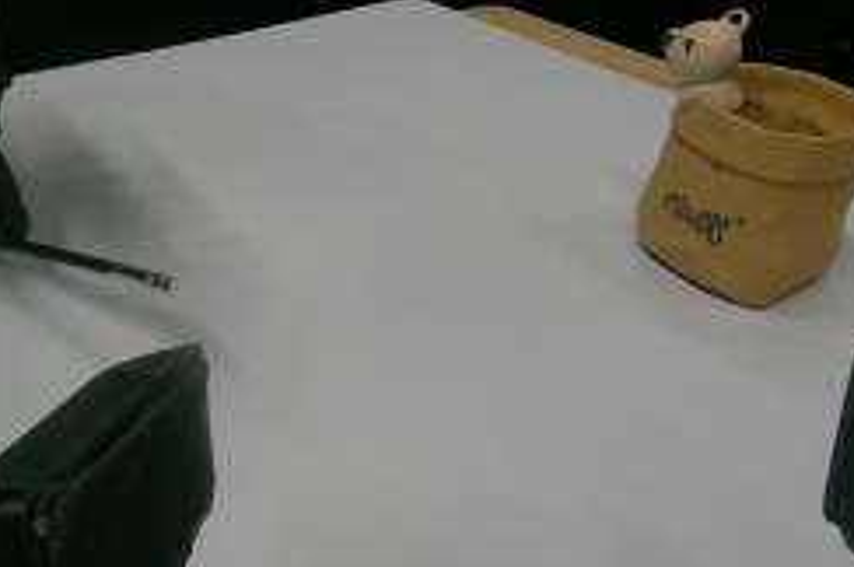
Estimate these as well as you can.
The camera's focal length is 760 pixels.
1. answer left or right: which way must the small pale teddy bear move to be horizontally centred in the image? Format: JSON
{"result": "left"}
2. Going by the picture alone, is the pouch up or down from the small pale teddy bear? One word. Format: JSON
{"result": "down"}
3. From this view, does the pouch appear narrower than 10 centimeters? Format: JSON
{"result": true}
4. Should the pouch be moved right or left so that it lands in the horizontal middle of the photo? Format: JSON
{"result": "left"}
